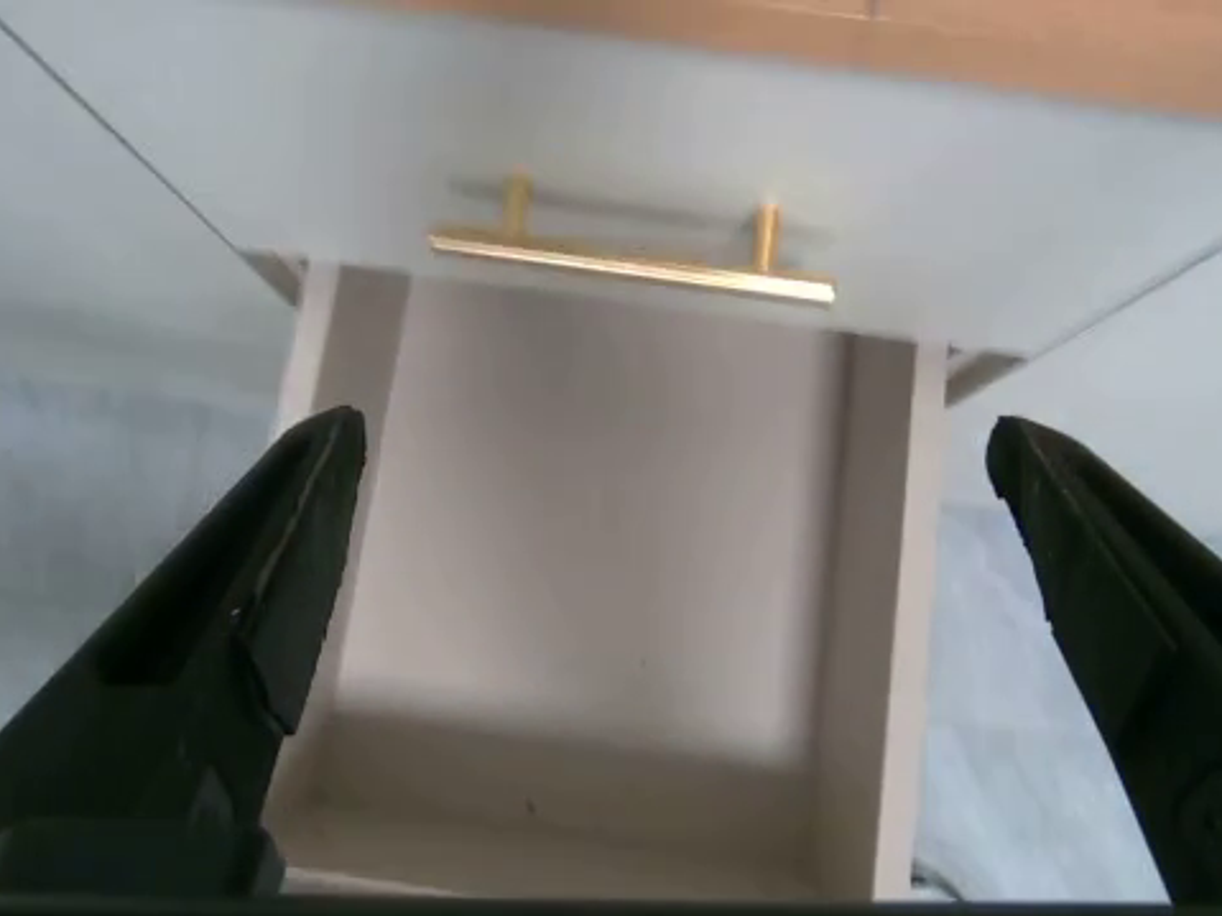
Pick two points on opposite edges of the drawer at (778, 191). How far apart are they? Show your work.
Actual span ~ 43.2 cm
Edges: (88, 101), (1204, 247)
Span in pixels = sqrt((1204 - 88)**2 + (247 - 101)**2) = 1126 px
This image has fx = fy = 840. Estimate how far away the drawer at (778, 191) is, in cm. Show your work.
Distance from the camera = focal length * actual span / span in pixels = 840 * 43.2 / 1126 = 32.2 cm
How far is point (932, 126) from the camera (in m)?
0.27
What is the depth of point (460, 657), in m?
0.56
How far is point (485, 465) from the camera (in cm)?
59.0
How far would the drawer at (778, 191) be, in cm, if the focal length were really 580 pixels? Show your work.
Distance from the camera = focal length * actual span / span in pixels = 580 * 43.2 / 1126 = 22.3 cm
